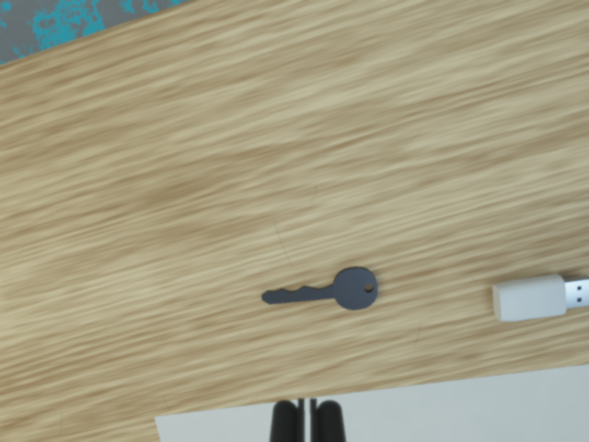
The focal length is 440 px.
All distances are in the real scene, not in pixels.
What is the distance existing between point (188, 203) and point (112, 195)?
0.032 metres

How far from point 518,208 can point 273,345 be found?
0.120 m

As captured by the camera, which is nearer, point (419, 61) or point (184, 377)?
point (419, 61)

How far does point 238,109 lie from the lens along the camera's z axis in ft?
0.570

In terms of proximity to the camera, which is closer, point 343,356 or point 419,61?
point 419,61

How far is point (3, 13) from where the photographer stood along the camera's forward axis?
0.978m

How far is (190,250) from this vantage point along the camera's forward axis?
0.619 ft

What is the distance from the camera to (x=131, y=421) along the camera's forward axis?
210 mm

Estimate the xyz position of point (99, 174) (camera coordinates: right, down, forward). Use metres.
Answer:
(-0.081, -0.019, 0.182)

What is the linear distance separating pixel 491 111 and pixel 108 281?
176mm

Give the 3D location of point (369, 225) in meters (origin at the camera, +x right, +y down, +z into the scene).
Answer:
(0.032, 0.002, 0.184)

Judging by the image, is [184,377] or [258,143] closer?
[258,143]

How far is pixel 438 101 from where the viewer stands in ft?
0.561

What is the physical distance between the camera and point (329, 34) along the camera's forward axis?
16.6 centimetres

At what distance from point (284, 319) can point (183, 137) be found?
9.0 cm

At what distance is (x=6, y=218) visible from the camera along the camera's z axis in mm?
187

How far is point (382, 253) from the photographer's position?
0.186 m
